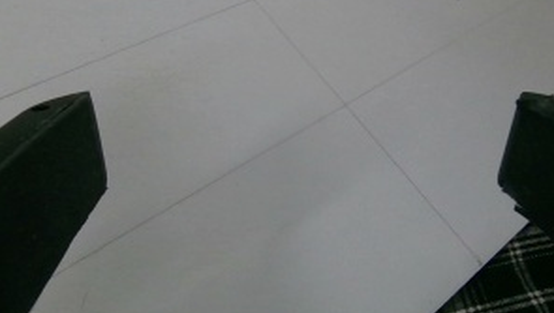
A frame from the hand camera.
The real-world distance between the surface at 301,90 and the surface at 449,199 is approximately 9.9 centimeters.
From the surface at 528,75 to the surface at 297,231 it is 19.2 centimeters.
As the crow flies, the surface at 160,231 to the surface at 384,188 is 11.2 centimeters.
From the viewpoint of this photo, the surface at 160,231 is 18.4 centimeters away.
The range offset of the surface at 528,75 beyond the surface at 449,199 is 5.0 centimeters.
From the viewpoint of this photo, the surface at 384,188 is 21.2 centimeters away.
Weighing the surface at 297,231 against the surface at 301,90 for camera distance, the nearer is the surface at 297,231.
